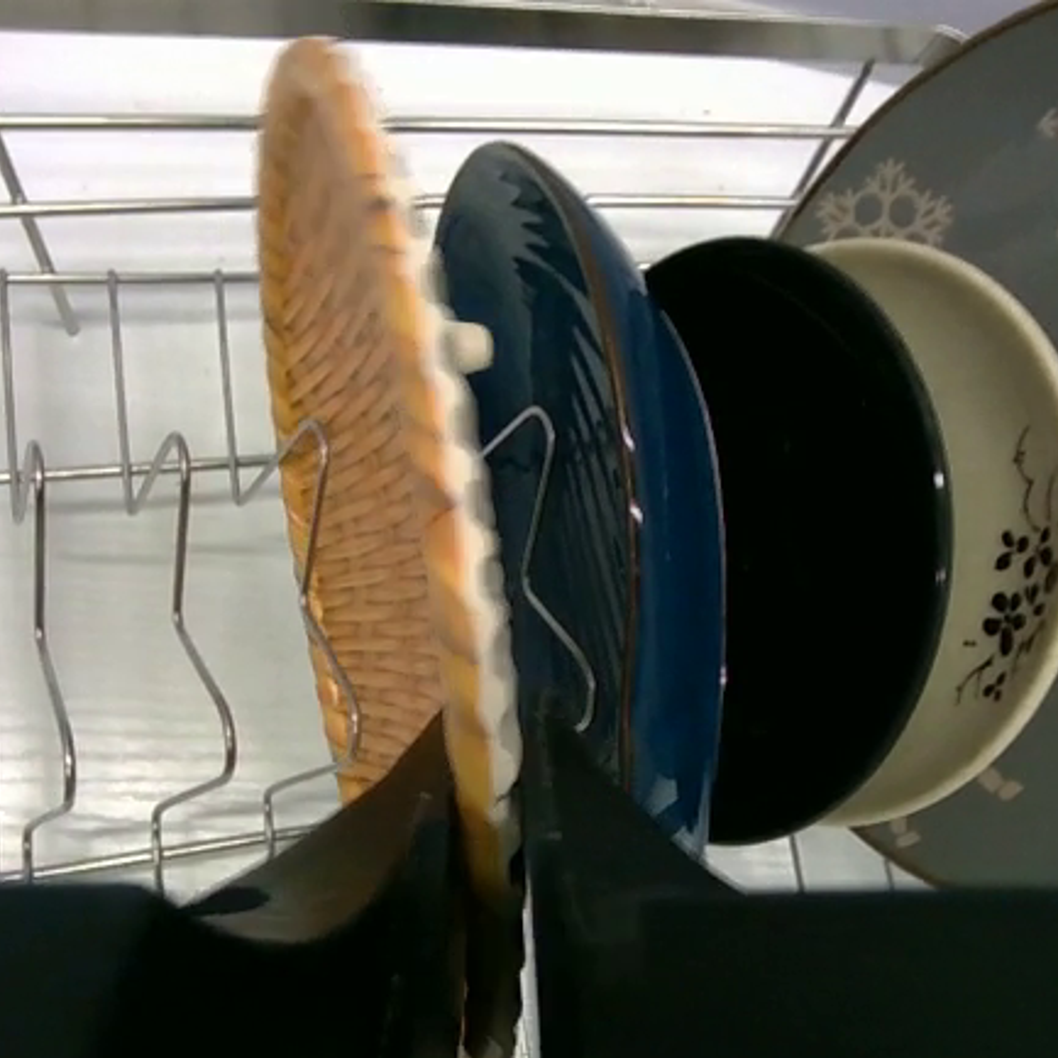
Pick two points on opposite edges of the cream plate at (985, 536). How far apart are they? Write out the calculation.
True span: about 11.9 cm
Edge pixels: (953, 258), (962, 788)
Span in pixels = sqrt((962 - 953)^2 + (788 - 258)^2) = 530 px
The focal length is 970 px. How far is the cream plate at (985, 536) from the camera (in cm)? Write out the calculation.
Depth = focal length * true span / span in pixels = 970 * 11.9 / 530 = 21.8 cm
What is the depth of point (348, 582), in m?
0.21
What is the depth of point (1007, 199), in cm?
23.5
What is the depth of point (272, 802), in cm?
27.9
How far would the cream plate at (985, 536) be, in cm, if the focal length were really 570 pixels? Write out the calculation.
Depth = focal length * true span / span in pixels = 570 * 11.9 / 530 = 12.8 cm
